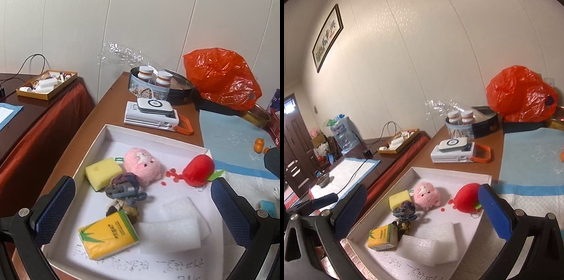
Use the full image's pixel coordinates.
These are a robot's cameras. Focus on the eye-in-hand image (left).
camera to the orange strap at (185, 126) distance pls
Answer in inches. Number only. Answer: 19
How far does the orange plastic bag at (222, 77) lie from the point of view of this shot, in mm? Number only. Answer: 520
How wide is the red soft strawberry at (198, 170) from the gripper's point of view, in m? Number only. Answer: 0.07
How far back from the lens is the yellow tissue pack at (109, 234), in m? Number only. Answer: 0.18
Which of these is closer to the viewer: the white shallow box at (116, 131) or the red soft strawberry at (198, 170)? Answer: red soft strawberry
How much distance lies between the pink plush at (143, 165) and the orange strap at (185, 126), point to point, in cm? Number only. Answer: 24
